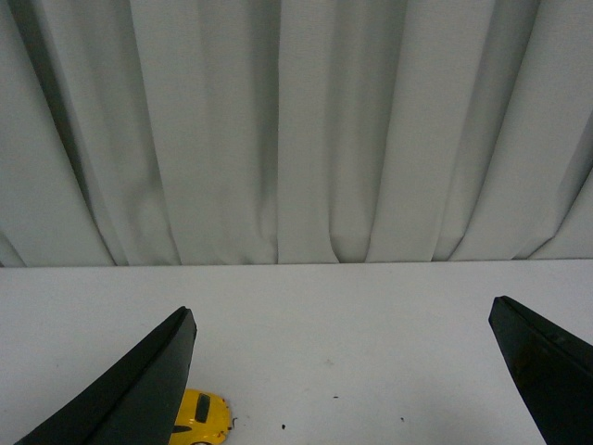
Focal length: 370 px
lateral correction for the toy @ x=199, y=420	left
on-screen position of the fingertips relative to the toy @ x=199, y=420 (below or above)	above
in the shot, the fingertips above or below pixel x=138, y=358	above
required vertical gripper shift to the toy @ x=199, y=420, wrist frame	down: 22.9 cm
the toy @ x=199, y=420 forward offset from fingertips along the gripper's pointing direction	11.2 cm
